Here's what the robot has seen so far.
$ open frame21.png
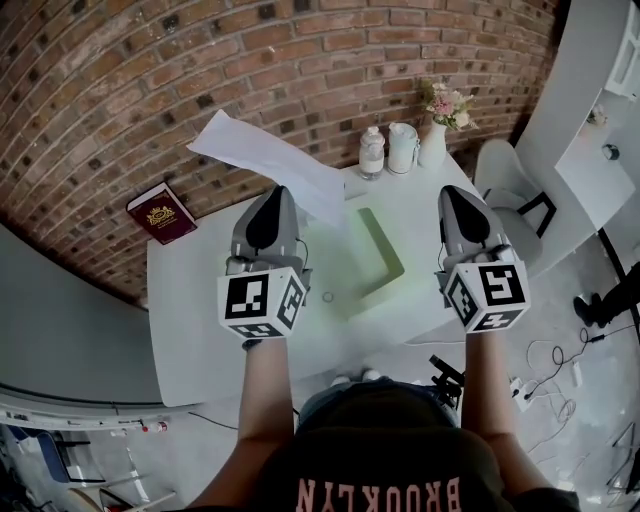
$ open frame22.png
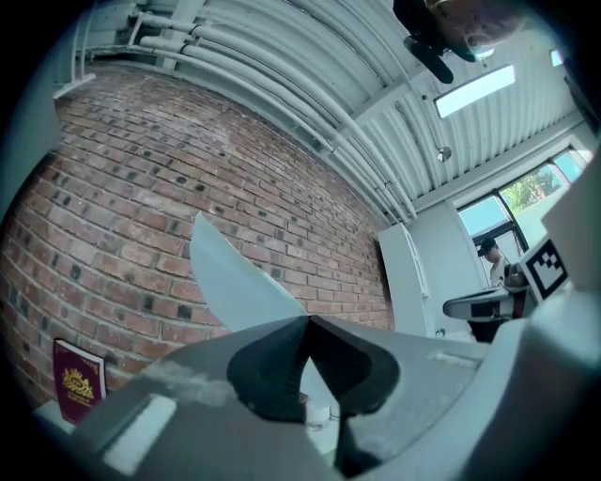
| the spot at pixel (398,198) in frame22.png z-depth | 174.0cm |
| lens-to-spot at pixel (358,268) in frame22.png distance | 94.0cm |
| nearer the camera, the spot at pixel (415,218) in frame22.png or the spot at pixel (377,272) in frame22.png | the spot at pixel (377,272) in frame22.png |
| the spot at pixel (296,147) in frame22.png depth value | 104.2cm |
